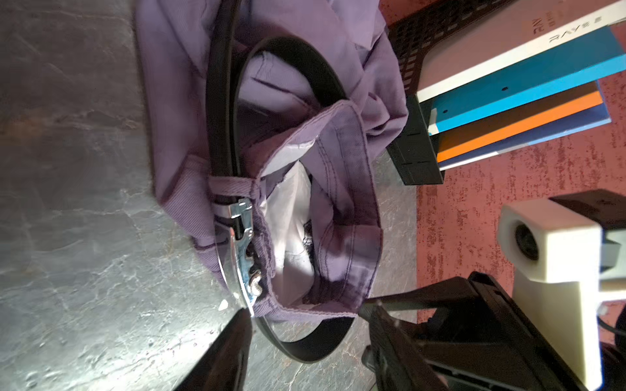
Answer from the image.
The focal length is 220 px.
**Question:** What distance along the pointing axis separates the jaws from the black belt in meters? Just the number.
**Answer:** 0.105

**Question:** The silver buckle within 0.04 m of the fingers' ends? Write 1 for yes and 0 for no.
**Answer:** 0

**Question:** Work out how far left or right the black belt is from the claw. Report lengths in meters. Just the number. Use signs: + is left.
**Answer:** 0.056

